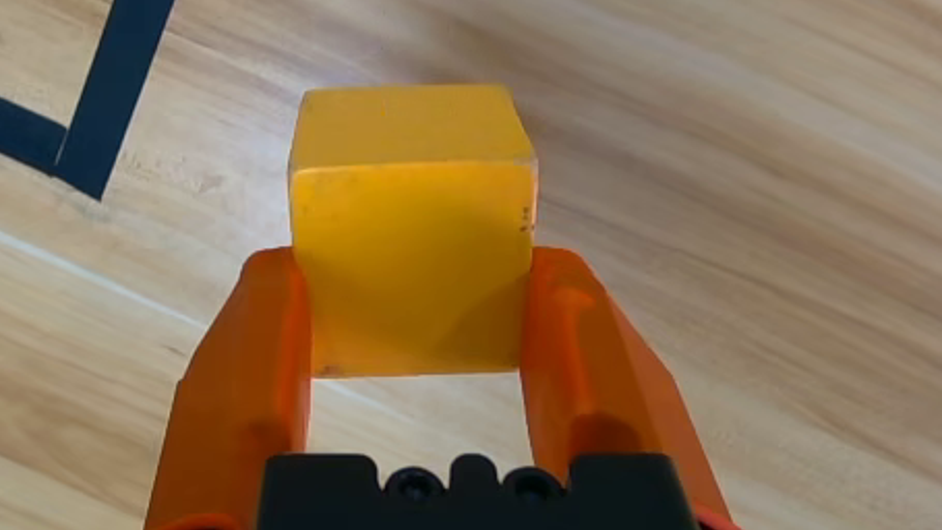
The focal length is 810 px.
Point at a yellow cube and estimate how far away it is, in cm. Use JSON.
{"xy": [410, 179], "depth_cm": 12.9}
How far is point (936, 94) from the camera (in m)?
0.261
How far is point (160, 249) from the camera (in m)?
0.300
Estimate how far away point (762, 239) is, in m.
0.278
